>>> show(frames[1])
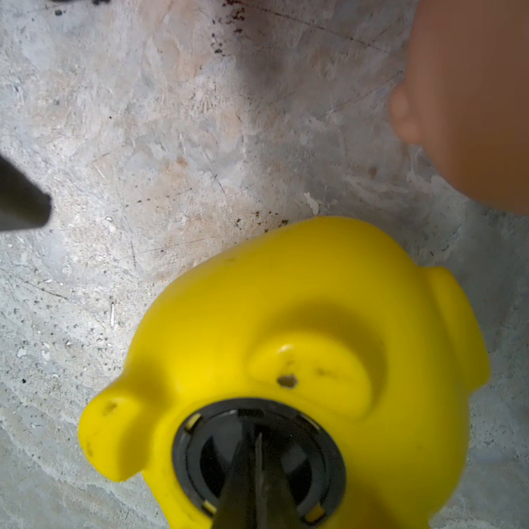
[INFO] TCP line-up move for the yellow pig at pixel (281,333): 0.7 centimetres right and 4.1 centimetres up
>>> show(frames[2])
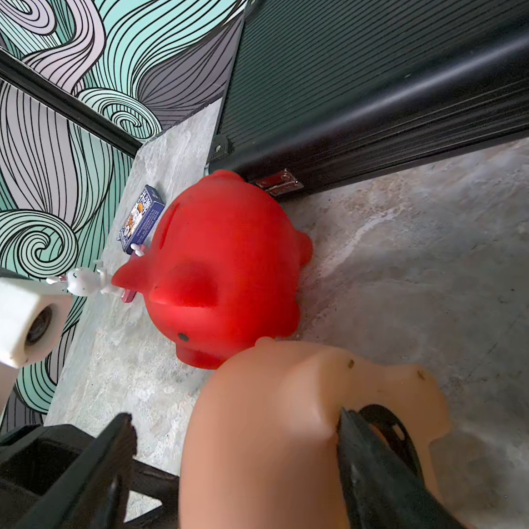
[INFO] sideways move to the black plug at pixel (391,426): 5.2 centimetres right
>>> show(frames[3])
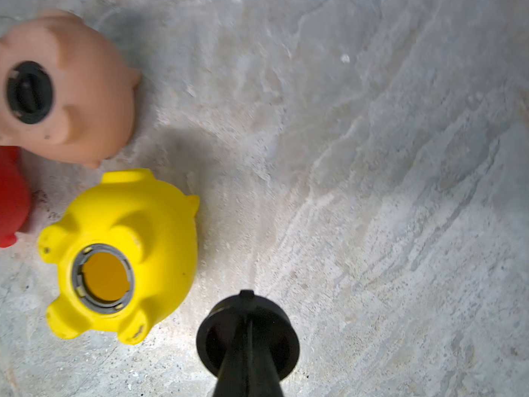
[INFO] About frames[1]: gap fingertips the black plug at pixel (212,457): 1.1 centimetres
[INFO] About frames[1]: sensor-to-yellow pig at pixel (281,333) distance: 7.6 centimetres
